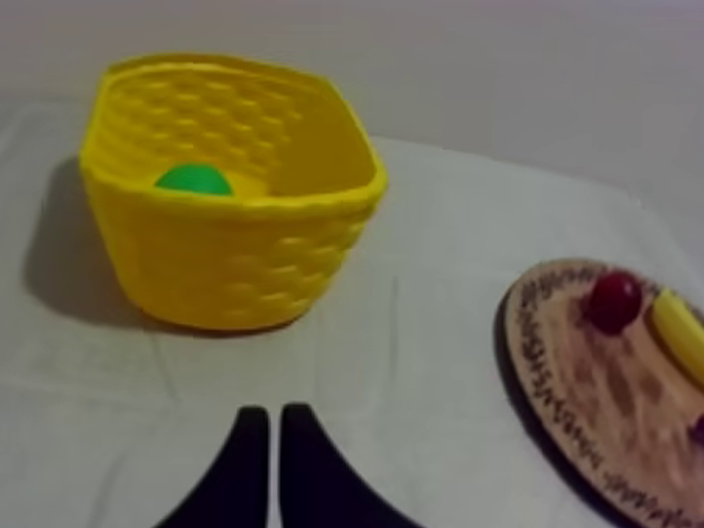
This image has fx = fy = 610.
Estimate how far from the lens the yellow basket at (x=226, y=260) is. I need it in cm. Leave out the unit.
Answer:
34.5
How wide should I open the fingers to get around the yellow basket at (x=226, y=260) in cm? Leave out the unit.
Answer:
17.2
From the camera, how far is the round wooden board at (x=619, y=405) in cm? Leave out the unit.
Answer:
41.0
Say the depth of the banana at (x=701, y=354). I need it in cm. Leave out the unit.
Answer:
43.5
